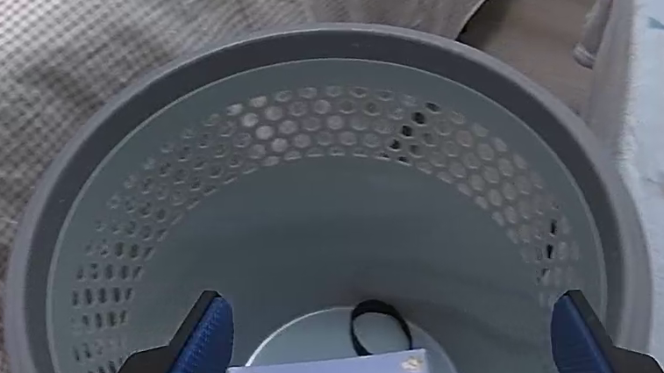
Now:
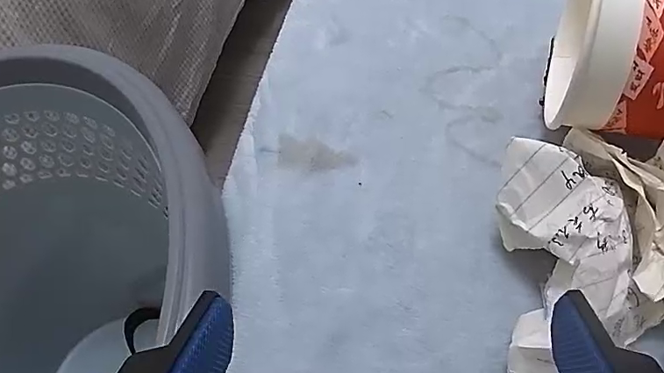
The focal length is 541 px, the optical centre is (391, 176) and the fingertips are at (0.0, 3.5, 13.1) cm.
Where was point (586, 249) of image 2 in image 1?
out of view
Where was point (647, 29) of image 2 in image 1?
out of view
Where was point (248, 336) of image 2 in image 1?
[656, 322]
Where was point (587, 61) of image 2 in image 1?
out of view
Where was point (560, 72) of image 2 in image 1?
out of view
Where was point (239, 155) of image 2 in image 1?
[626, 179]
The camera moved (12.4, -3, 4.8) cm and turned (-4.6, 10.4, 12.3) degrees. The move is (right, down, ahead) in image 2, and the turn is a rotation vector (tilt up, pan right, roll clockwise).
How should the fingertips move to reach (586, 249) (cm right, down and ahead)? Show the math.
In image 1: out of view, so can't triangulate
Depth by eye ~ 14.9 cm
Right of the camera ~ 5.7 cm
Down from the camera ~ 2.1 cm
From the fingertips = (right, down, depth) - fingertips = (5.7, 2.1, 14.9) - (0.0, 3.5, 13.1) = (5.7, -1.4, 1.8) cm
Between the fingers? no
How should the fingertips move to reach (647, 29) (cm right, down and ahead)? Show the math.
In image 1: out of view, so can't triangulate
Depth by eye ~ 14.8 cm
Right of the camera ~ 7.8 cm
Down from the camera ~ -4.5 cm
From the fingertips = (right, down, depth) - fingertips = (7.8, -4.5, 14.8) - (0.0, 3.5, 13.1) = (7.8, -8.0, 1.7) cm
Between the fingers? no
